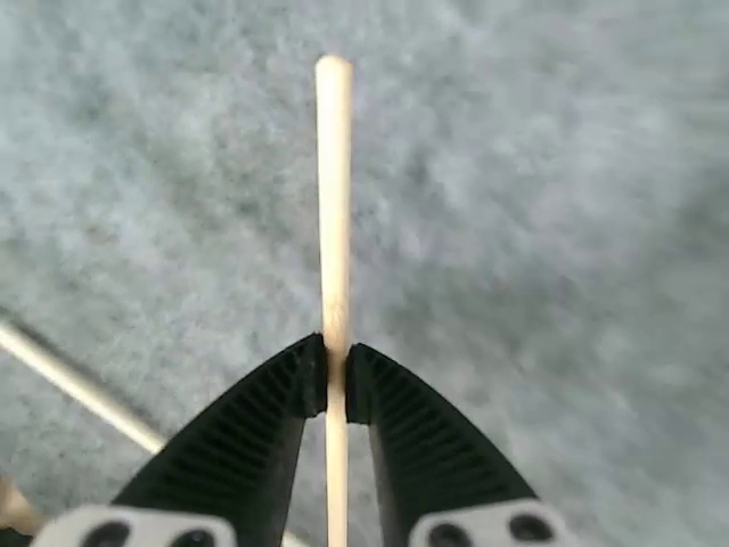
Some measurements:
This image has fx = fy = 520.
| farther item, the surface at (158, 56) vs the surface at (271, 334) | The surface at (271, 334). |
| nearer item, the surface at (261, 52) vs the surface at (198, 298) | The surface at (261, 52). |
| nearer to lens (the surface at (191, 80) / the surface at (76, 227)) | The surface at (191, 80). |
| the surface at (76, 227) to the surface at (271, 334) dist | 6.4cm. |
| viewer distance to the surface at (522, 182) | 13.6cm. |
